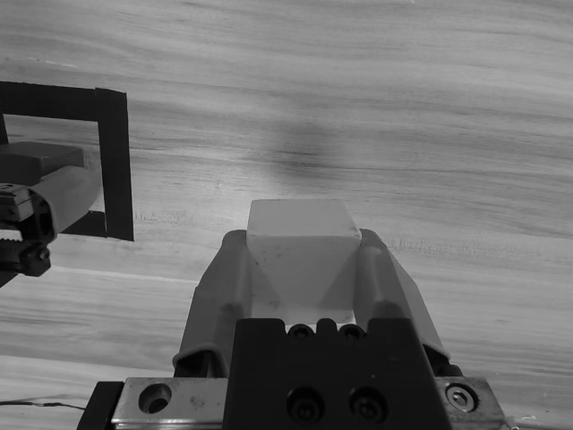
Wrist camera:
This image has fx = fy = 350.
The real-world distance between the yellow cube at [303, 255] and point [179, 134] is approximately 142 millimeters.
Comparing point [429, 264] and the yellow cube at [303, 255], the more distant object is point [429, 264].
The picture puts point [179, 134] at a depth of 227 millimeters.
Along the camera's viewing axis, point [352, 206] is 241 millimeters out.
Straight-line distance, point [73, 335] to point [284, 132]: 238 millimeters.
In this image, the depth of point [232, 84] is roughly 215 millimeters.
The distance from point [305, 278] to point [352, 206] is 118 millimeters.
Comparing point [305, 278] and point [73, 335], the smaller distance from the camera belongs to point [305, 278].
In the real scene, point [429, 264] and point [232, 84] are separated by 184 millimeters, point to point.
